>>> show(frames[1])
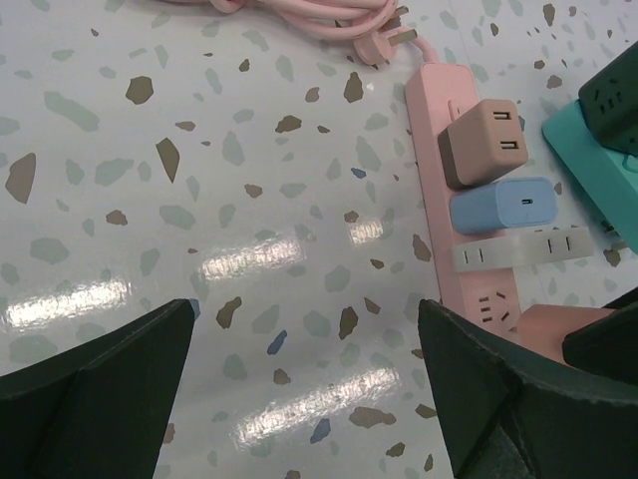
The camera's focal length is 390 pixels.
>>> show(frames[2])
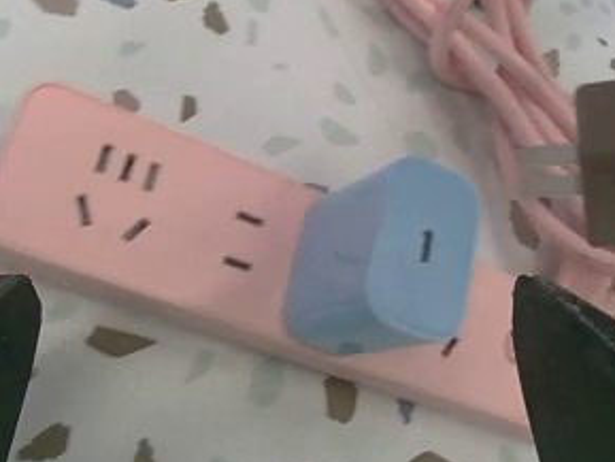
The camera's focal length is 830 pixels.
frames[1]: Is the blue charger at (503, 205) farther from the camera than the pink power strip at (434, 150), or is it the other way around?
the pink power strip
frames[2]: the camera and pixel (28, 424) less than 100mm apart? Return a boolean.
false
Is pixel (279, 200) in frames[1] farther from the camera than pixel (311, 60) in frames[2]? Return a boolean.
false
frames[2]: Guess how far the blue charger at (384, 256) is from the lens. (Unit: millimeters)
190mm
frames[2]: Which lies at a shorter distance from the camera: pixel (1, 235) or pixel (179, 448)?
pixel (1, 235)
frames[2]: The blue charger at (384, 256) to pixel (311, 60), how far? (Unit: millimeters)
120mm
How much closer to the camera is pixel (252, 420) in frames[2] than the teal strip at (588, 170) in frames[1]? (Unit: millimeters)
69mm
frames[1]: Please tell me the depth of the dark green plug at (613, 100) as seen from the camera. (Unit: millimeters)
275mm
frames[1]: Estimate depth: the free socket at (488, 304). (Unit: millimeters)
247mm
